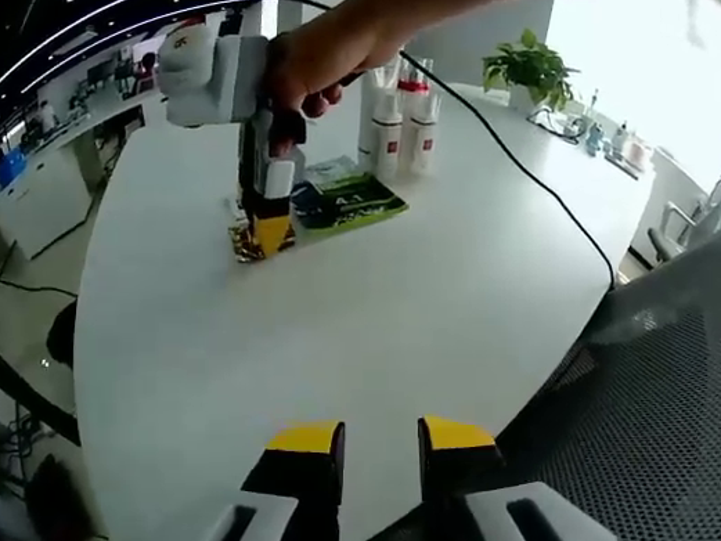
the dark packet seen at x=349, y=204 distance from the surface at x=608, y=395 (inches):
12.3
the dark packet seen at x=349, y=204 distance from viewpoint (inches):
12.6
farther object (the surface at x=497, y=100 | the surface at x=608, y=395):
surface at x=497, y=100
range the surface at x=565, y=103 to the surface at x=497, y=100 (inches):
12.9
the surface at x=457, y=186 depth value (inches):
14.8
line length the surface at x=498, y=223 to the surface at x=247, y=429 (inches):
13.0
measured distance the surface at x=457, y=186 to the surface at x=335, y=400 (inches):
12.7
